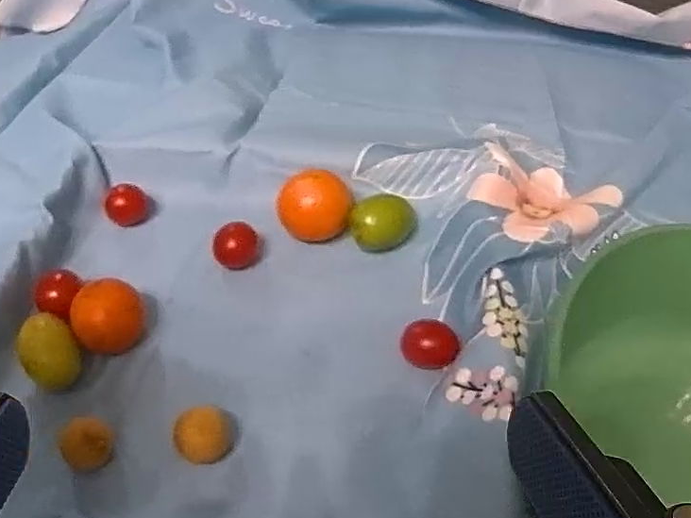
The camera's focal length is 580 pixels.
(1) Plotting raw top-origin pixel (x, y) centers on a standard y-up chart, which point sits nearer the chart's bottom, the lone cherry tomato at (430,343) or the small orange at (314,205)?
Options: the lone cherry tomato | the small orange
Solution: the small orange
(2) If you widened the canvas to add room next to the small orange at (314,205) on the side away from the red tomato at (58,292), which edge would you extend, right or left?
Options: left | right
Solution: right
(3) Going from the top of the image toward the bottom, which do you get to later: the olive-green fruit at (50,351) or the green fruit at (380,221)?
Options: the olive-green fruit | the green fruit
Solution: the olive-green fruit
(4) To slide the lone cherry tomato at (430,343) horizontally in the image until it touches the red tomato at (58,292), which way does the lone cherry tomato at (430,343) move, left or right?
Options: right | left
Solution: left
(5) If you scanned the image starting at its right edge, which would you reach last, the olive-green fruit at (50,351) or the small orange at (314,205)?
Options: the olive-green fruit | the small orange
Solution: the olive-green fruit
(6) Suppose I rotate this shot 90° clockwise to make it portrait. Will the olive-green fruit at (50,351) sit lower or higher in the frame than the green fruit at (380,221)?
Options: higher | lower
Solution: higher
